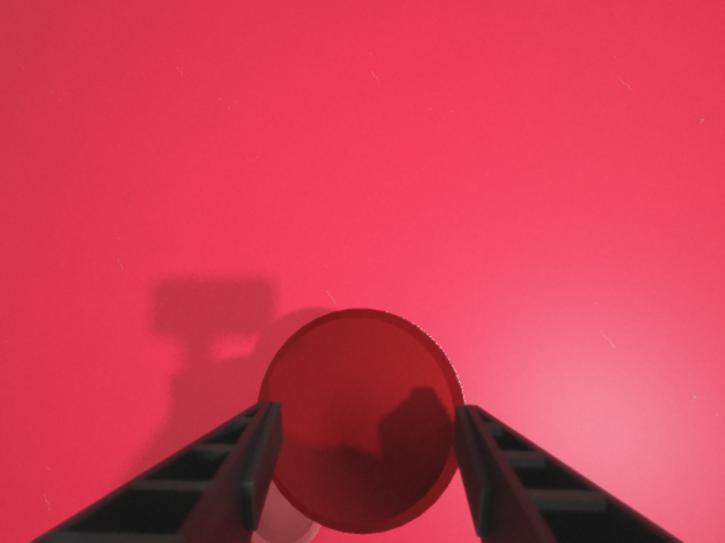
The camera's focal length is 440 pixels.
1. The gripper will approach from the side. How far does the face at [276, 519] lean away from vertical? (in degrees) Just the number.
90
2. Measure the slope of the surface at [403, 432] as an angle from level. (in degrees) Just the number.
0
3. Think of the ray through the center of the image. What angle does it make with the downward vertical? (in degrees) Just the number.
18
